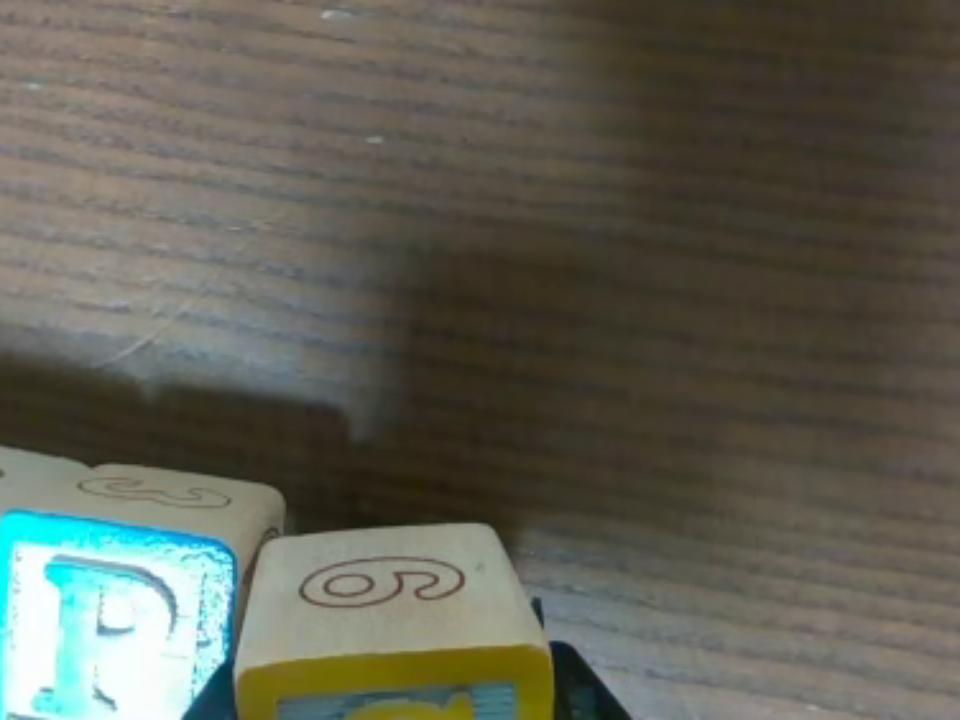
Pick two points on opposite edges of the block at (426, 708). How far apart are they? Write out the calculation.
Real size: about 2.8 cm
Endpoints: (238, 708), (550, 708)
Size in the image = 550 - 238 = 312 px
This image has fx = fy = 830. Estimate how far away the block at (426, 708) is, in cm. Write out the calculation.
Distance = focal length * real size / size in the image = 830 * 2.8 / 312 = 7.4 cm
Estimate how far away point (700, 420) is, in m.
0.117
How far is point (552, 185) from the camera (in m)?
0.114
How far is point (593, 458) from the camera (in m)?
0.119
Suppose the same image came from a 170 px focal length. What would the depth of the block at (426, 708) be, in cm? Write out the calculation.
Distance = focal length * real size / size in the image = 170 * 2.8 / 312 = 1.5 cm
